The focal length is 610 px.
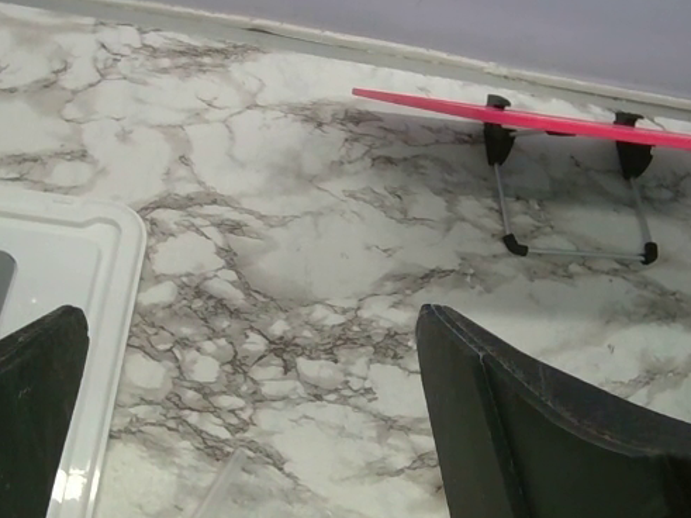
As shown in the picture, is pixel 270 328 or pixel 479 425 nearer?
pixel 479 425

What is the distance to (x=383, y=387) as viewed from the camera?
1.618 feet

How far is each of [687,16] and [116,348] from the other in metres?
0.632

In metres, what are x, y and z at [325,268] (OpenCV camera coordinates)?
(-0.018, 0.008, 0.526)

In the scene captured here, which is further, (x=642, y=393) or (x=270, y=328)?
(x=642, y=393)

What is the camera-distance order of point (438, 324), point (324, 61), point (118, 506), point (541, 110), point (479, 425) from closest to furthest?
point (479, 425)
point (438, 324)
point (118, 506)
point (324, 61)
point (541, 110)

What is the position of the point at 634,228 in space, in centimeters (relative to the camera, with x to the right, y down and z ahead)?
(28.3, -3.0, 63.2)

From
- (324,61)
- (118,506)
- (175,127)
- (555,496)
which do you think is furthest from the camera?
(324,61)

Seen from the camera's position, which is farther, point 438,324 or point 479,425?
point 438,324

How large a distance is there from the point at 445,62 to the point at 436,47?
2.0cm

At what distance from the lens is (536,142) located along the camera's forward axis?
2.135ft

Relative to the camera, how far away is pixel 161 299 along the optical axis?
476 mm

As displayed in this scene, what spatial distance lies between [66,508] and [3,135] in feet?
1.044

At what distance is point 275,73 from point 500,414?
0.558m

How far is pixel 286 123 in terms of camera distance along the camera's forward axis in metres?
0.583

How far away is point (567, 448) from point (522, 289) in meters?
0.505

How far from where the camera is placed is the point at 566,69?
0.705 meters

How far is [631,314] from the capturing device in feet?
1.918

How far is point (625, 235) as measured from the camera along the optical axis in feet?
2.047

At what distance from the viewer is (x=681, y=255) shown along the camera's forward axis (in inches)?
24.82

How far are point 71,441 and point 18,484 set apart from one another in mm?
337

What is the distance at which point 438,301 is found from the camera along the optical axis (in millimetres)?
539

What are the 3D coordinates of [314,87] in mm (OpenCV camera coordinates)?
(-32, -173, 611)
